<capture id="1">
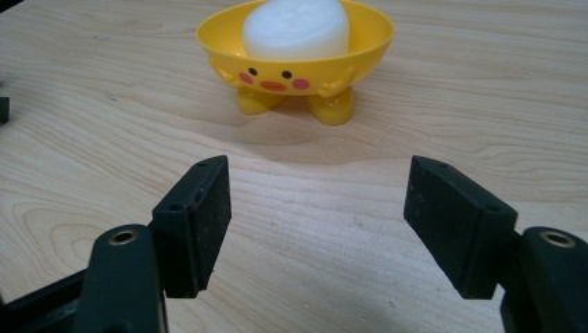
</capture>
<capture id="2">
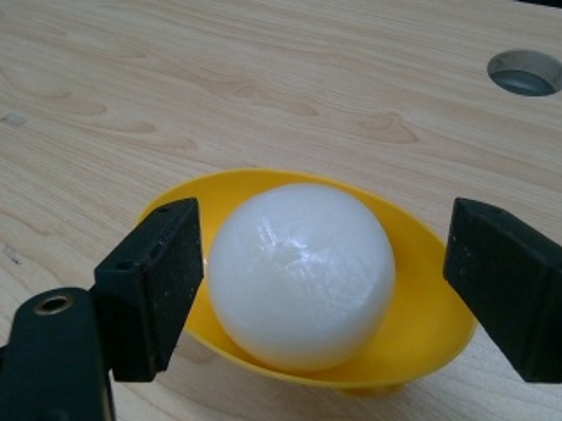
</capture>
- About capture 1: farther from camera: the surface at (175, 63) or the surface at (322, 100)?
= surface at (175, 63)
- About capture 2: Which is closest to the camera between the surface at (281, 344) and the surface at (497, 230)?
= surface at (497, 230)
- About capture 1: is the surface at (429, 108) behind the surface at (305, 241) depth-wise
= yes
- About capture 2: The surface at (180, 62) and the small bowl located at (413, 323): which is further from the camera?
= surface at (180, 62)
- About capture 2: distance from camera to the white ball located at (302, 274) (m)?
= 0.12
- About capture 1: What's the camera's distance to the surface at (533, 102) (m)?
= 0.20
